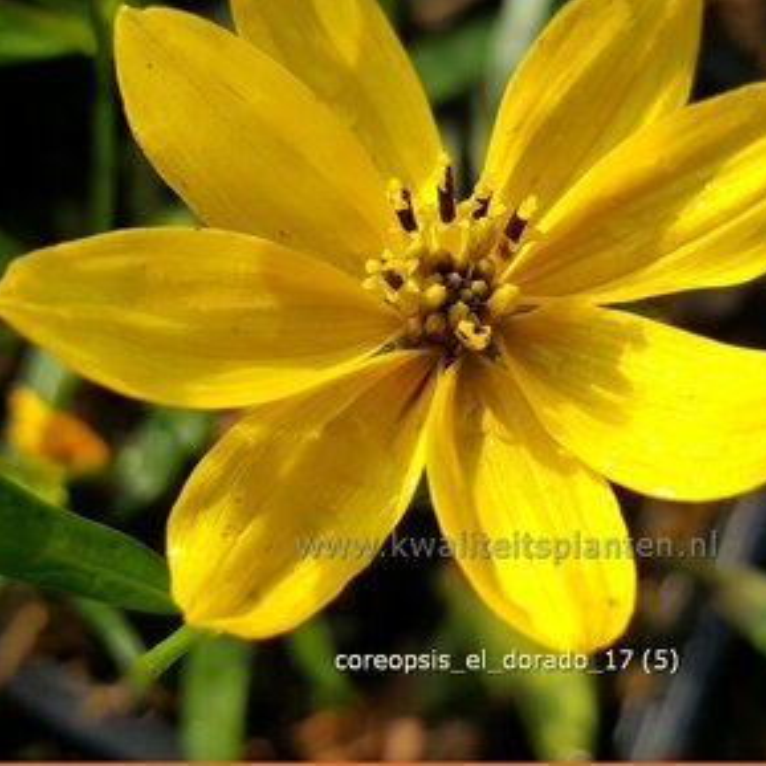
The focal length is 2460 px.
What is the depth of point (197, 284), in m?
0.138
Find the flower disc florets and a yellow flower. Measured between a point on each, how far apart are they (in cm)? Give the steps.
Flower disc florets: pixel (449, 269), depth ≈ 14.8 cm
Yellow flower: pixel (446, 290), depth ≈ 14.6 cm
Difference in the image plane ≈ 0.1 cm
Depth difference = 14.8 - 14.6 = 0.2 cm
Distance = sqrt(difference in the image plane^2 + depth difference^2) = sqrt(0.1^2 + 0.2^2) = 0.2 cm
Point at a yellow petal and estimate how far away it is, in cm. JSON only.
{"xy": [192, 314], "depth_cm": 13.7}
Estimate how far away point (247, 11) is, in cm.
14.3
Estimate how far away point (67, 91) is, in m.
0.208
